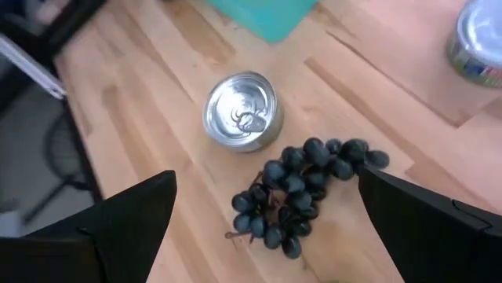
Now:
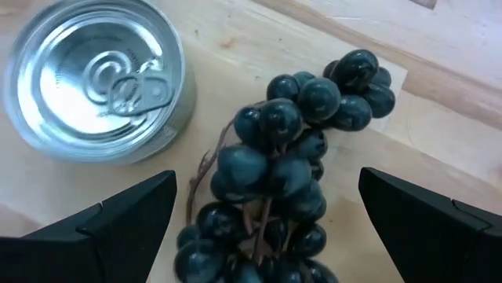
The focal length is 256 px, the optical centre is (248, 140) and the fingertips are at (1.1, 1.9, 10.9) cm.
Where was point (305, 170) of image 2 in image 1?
[300, 184]
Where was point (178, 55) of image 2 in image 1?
[272, 112]
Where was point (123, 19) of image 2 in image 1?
[257, 85]
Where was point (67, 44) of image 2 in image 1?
[232, 91]
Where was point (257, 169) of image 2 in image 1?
[279, 175]
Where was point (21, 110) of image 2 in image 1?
[206, 115]
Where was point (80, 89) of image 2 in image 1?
[230, 112]
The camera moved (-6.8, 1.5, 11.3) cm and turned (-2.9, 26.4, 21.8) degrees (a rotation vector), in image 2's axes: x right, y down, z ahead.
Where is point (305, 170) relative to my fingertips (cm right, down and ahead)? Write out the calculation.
Same point in image 1: (300, 184)
Lens distortion: small
With the camera's turn undone = (300, 184) rotated by (2.9, -26.4, -21.8) degrees = (193, 171)
Shift in x = 193 - 305 = -112 px
Pixels from centre = 193 - 248 = -55 px
Depth = (focal length × move right - pixels from centre × move ahead) / shift = (256 × (-6.8) - (-55) × 11.3) / (-112) = (-1740.8 - (-621.5)) / (-112) = -1119.3 / (-112) = 10.0 cm
Right of the camera = (x - centre x) × depth / focal length = (305 - 248) × 10.0 / 256 = 2.2 cm
Down from the camera = (y - centre y) × depth / focal length = (170 - 140) × 10.0 / 256 = 1.2 cm
From the fingertips = (right, down, depth) - fingertips = (2.2, 1.2, 10.0) - (1.1, 1.9, 10.9) = (1.1, -0.7, -0.9) cm
Is that point where the fingertips would close? yes
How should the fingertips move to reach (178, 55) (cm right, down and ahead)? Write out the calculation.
Same point in image 1: (272, 112)
Lens distortion: small
With the camera's turn undone = (272, 112) rotated by (2.9, -26.4, -21.8) degrees = (136, 113)
Shift in y = 113 - 55 = 58 px
Pixels from centre = 113 - 140 = -27 px
Depth = (focal length × move down - pixels from centre × move ahead) / shift = (256 × 1.5 - (-27) × 11.3) / 58 = (384 - (-305.1)) / 58 = 689.1 / 58 = 11.9 cm
Right of the camera = (x - centre x) × depth / focal length = (178 - 248) × 11.9 / 256 = -3.3 cm
Down from the camera = (y - centre y) × depth / focal length = (55 - 140) × 11.9 / 256 = -4.0 cm
From the fingertips = (right, down, depth) - fingertips = (-3.3, -4.0, 11.9) - (1.1, 1.9, 10.9) = (-4.4, -5.9, 1.0) cm
Is that point where the fingertips would close? no
